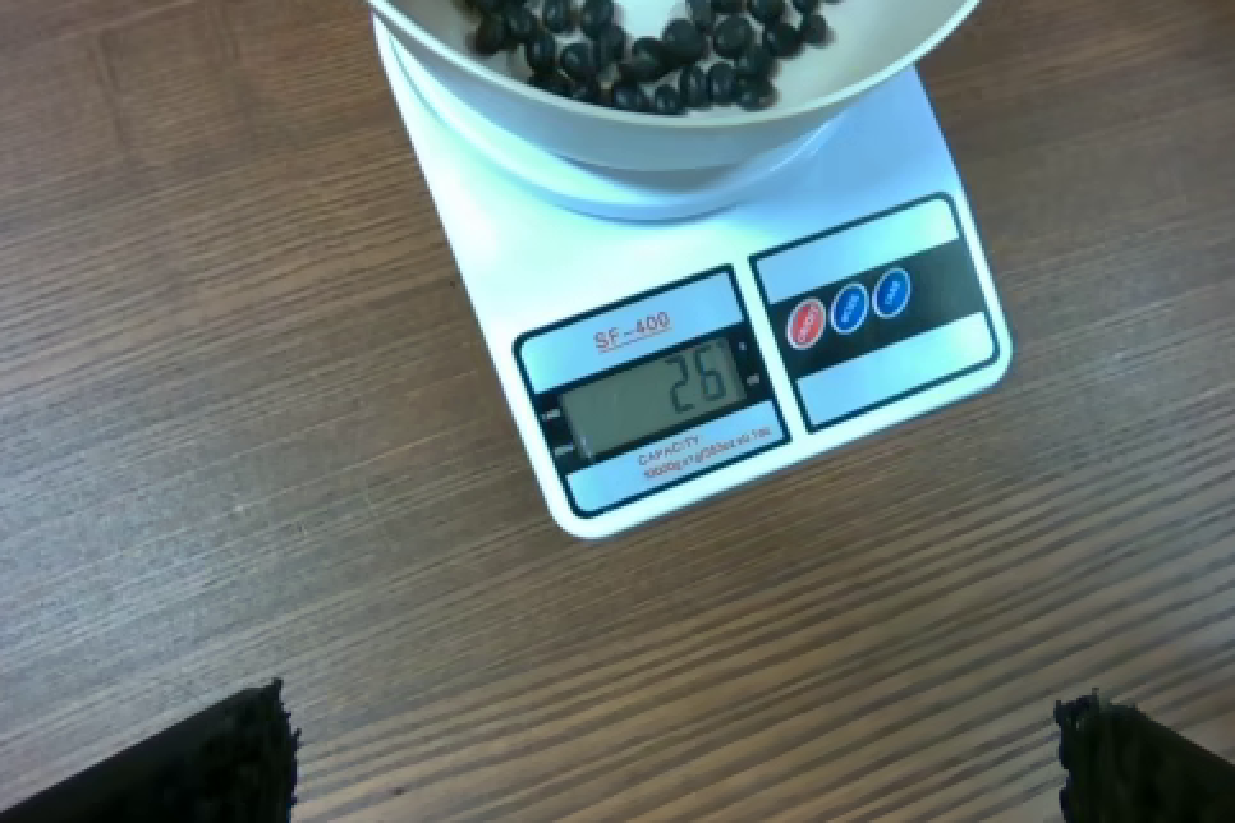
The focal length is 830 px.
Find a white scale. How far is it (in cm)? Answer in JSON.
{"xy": [727, 338], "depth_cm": 24.3}
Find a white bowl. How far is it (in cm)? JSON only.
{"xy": [875, 24], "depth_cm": 21.9}
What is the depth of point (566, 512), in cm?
23.6
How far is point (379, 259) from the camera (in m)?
0.251
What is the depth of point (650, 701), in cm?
25.3
